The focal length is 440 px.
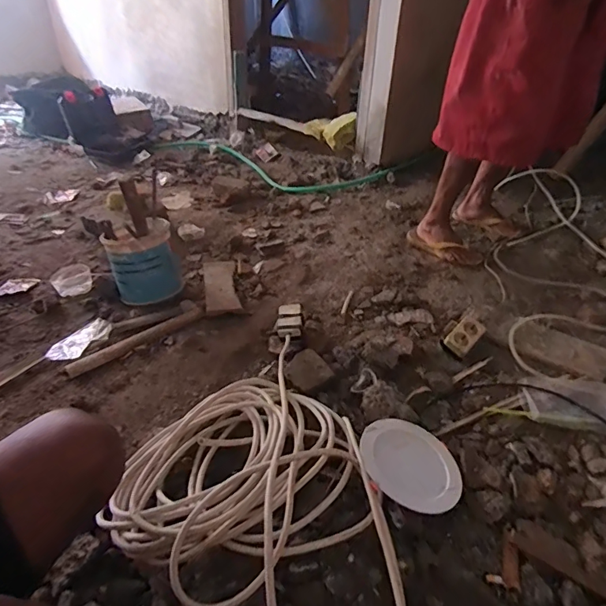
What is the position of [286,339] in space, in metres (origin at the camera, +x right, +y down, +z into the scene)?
(-0.038, 0.085, 1.031)

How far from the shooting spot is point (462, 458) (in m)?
0.813

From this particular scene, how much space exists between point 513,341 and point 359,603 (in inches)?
26.75

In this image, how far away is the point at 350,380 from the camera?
0.955 metres

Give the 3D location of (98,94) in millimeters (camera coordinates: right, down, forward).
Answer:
(-1001, -1024, 2179)

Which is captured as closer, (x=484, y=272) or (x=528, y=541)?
(x=528, y=541)

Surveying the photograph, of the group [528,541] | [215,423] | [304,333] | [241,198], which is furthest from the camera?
[241,198]

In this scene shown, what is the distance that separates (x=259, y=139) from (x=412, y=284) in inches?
56.59

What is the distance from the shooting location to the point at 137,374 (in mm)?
1007

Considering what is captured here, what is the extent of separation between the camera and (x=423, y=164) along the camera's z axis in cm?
186.2

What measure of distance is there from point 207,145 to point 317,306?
1.445 metres

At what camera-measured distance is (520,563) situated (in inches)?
26.71

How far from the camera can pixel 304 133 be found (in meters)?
1.990

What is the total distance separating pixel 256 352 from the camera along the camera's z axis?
1.064 metres

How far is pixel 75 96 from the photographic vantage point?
6.949 ft

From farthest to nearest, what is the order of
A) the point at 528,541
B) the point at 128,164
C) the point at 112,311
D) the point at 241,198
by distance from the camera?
the point at 128,164 → the point at 241,198 → the point at 112,311 → the point at 528,541

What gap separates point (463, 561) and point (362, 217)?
1.203 meters

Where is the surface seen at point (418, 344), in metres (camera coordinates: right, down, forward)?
(0.276, 0.098, 1.058)

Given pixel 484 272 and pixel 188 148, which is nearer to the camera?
pixel 484 272

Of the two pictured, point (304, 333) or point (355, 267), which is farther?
point (355, 267)

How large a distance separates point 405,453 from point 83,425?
0.533 meters

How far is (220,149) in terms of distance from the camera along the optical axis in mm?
2252

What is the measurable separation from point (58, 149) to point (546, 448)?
2441mm
